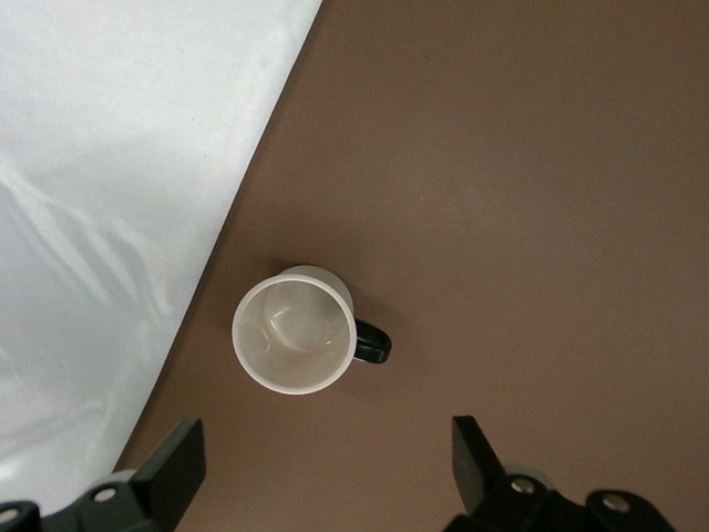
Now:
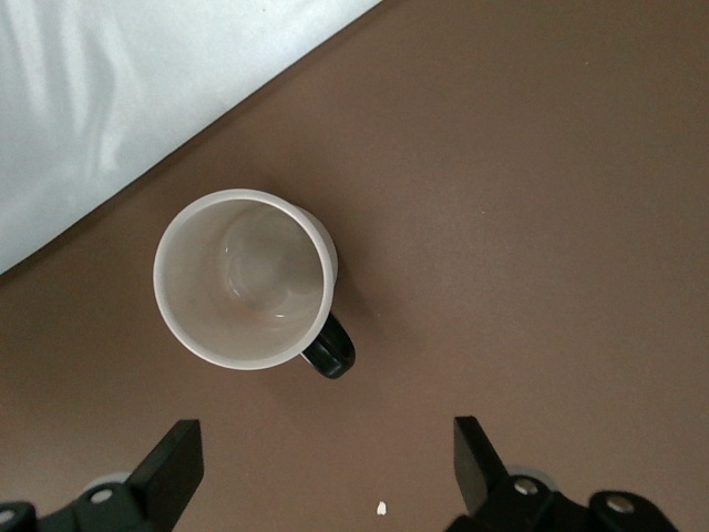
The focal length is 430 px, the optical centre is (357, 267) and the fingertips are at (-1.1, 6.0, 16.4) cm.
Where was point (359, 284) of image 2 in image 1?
[368, 291]
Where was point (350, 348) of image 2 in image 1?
[384, 336]
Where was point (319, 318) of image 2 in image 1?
[352, 333]
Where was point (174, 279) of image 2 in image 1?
[252, 356]
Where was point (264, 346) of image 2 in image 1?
[328, 366]
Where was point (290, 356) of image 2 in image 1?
[347, 364]
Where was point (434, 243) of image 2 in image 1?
[402, 236]
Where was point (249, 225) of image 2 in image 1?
[276, 297]
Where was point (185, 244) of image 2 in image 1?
[247, 333]
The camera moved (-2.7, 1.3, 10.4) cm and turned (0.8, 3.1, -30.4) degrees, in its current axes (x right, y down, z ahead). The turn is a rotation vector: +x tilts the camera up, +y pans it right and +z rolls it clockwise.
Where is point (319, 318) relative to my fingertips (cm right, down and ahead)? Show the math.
Match in image 1: (352, 333)
Lens distortion: small
Without the rotation = (352, 333) rotated by (-0.8, -3.1, 30.4) degrees = (295, 321)
Shift in x = 295 − 319 = -24 px
Pixels from centre = 295 − 357 = -62 px
Depth = (focal length × move right − pixels from centre × move ahead) ÷ shift = (430 × (-2.7) − (-62) × 10.4) ÷ (-24) = (-1161 − (-644.8)) ÷ (-24) = -516.2 ÷ (-24) = 21.5 cm
Right of the camera = (x − centre x) × depth ÷ focal length = (319 − 357) × 21.5 ÷ 430 = -1.9 cm
Down from the camera = (y − centre y) × depth ÷ focal length = (318 − 267) × 21.5 ÷ 430 = 2.5 cm
From the fingertips = (right, down, depth) − fingertips = (-1.9, 2.5, 21.5) − (-1.1, 6.0, 16.4) = (-0.8, -3.5, 5.1) cm
Between the fingers? no
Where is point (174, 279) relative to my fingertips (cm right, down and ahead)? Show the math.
Match in image 1: (252, 356)
Lens distortion: small
Without the rotation = (252, 356) rotated by (-0.8, -3.1, 30.4) degrees = (195, 291)
Shift in x = 195 − 174 = 21 px
Pixels from centre = 195 − 357 = -162 px
Depth = (focal length × move right − pixels from centre × move ahead) ÷ shift = (430 × (-2.7) − (-162) × 10.4) ÷ 21 = (-1161 − (-1684.8)) ÷ 21 = 523.8 ÷ 21 = 24.9 cm
Right of the camera = (x − centre x) × depth ÷ focal length = (174 − 357) × 24.9 ÷ 430 = -10.6 cm
Down from the camera = (y − centre y) × depth ÷ focal length = (279 − 267) × 24.9 ÷ 430 = 0.7 cm
From the fingertips = (right, down, depth) − fingertips = (-10.6, 0.7, 24.9) − (-1.1, 6.0, 16.4) = (-9.5, -5.3, 8.5) cm
Between the fingers? no
